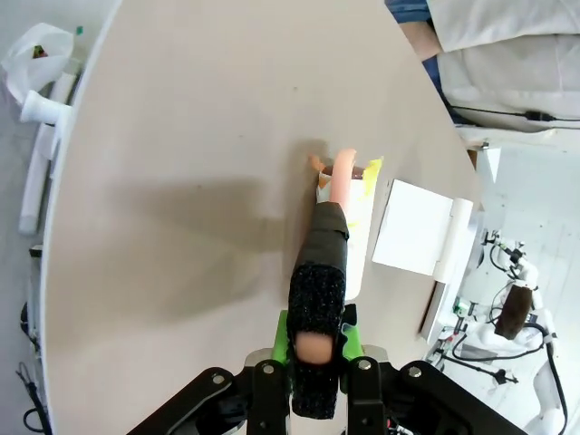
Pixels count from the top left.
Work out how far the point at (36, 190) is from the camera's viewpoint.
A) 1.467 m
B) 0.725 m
B) 0.725 m
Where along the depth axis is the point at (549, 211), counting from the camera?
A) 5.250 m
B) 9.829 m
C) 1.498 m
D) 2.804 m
D) 2.804 m
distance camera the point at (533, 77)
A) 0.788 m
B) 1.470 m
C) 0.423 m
C) 0.423 m
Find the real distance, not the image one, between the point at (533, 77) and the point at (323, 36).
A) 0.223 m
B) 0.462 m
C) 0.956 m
B) 0.462 m
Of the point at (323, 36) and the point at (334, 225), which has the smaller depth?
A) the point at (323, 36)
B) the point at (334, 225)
B) the point at (334, 225)
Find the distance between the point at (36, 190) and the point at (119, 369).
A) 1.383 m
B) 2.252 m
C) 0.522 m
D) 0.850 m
D) 0.850 m
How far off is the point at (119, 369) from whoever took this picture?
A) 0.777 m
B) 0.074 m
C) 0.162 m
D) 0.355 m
C) 0.162 m
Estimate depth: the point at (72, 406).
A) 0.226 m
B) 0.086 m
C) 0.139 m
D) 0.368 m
C) 0.139 m
